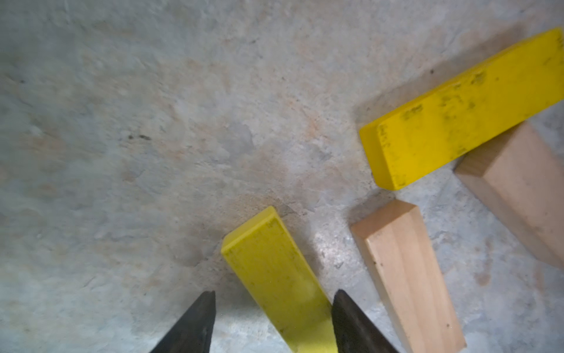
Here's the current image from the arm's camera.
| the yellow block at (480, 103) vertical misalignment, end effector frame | 0.08 meters up |
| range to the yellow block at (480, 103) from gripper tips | 0.12 meters |
